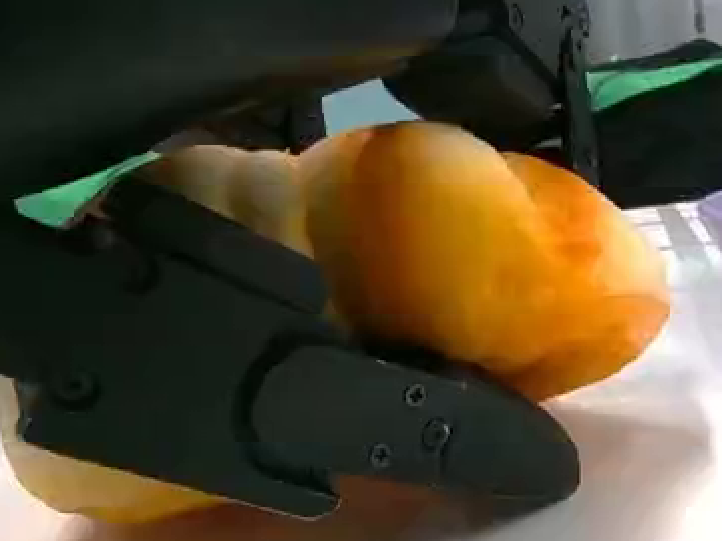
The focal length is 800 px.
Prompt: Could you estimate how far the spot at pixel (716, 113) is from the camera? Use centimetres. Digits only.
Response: 75.8

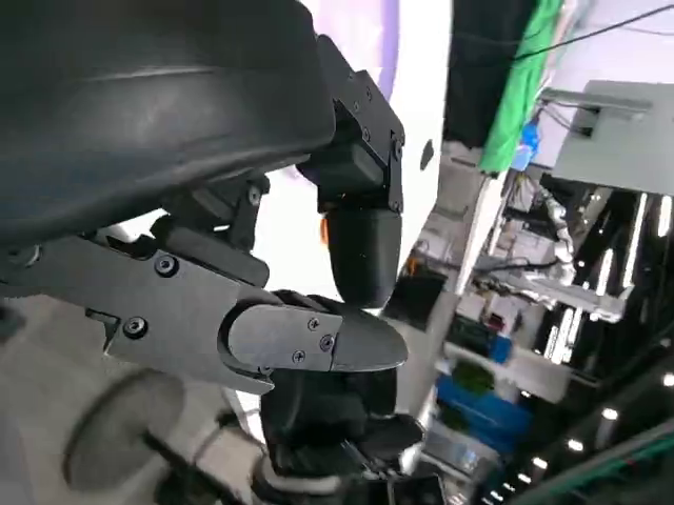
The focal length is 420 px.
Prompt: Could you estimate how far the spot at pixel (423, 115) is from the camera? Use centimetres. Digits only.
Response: 61.6

